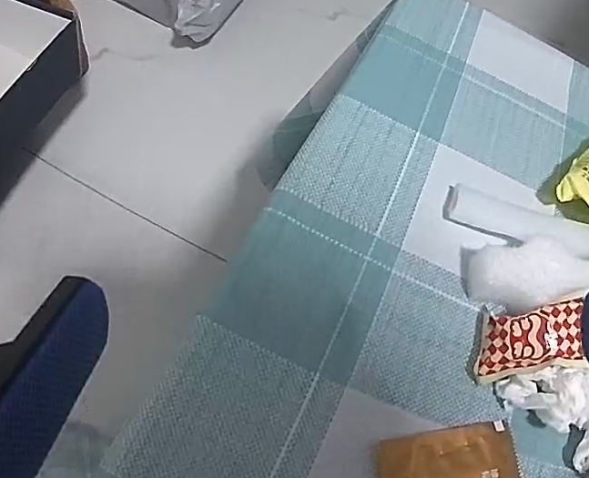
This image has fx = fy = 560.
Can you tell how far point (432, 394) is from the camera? Looks like 22 cm.
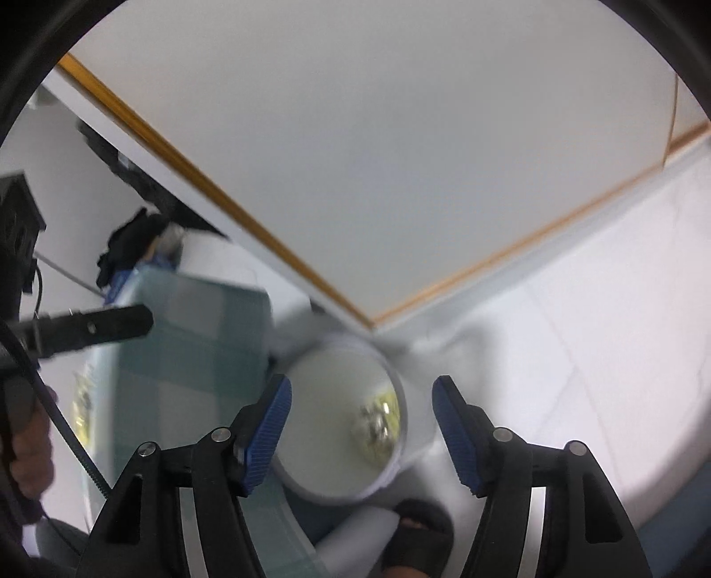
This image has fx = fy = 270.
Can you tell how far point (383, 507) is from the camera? Looks like 41 cm.
